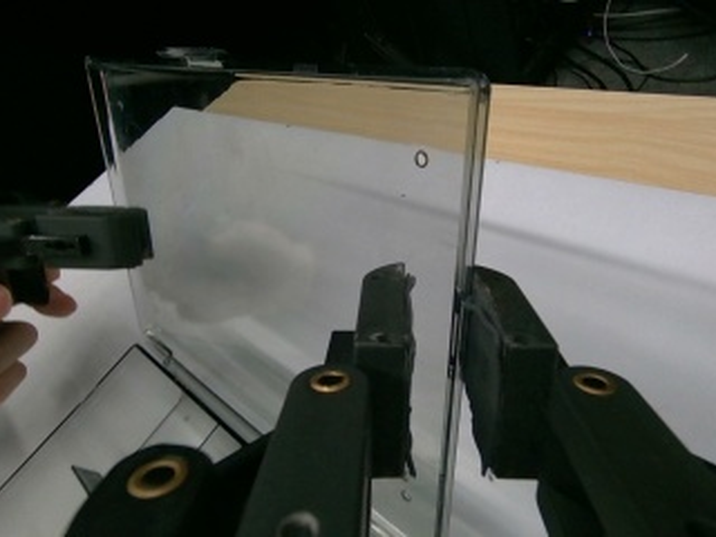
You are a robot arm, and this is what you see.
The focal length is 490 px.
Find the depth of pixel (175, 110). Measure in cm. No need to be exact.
17 centimetres
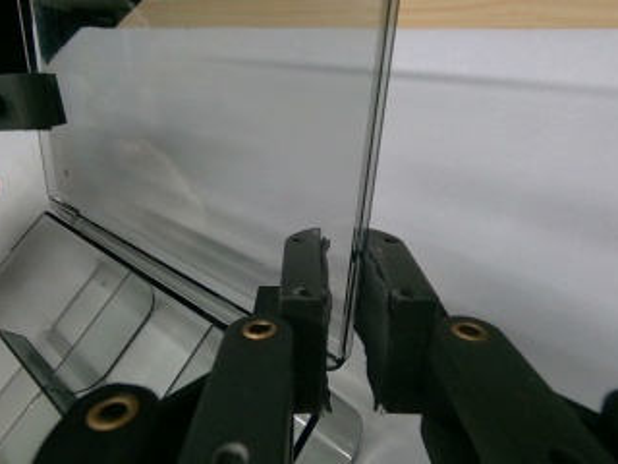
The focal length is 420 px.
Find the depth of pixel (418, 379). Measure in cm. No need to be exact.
8 centimetres
